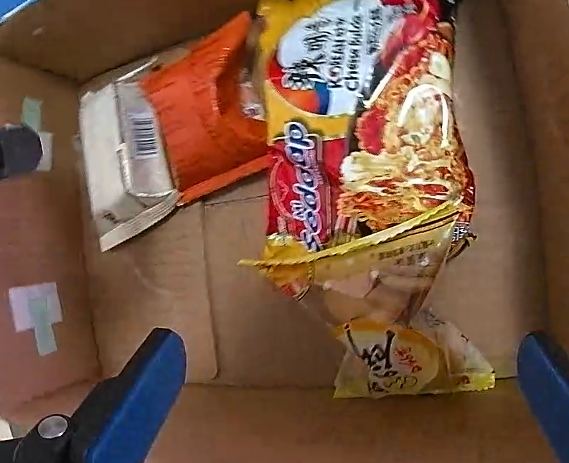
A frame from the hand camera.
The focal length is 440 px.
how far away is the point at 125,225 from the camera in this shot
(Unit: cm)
approximately 27.7 cm

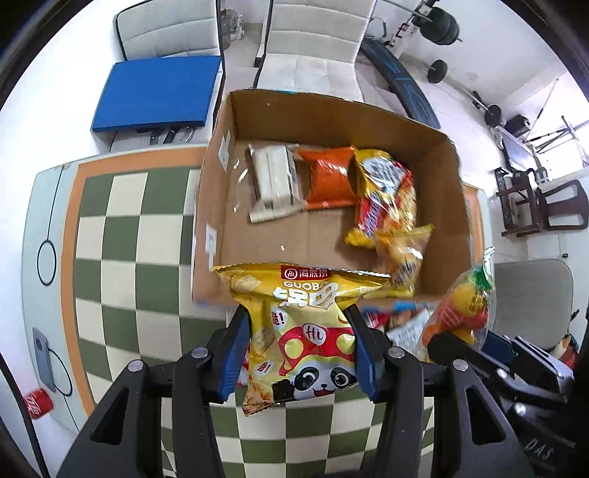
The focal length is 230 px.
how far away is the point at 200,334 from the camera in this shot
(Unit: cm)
approximately 27.6 cm

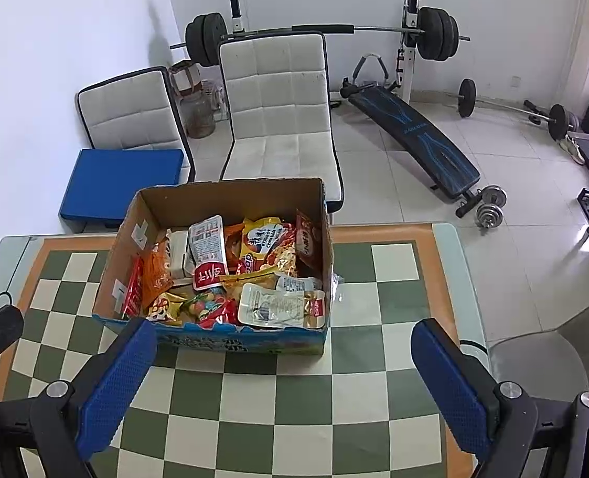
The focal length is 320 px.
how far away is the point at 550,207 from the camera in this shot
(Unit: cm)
approximately 139.8 cm

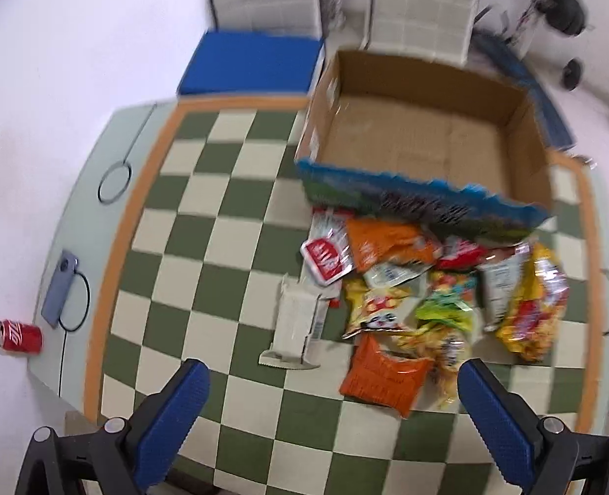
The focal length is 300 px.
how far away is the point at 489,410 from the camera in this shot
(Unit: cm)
approximately 7.6 cm

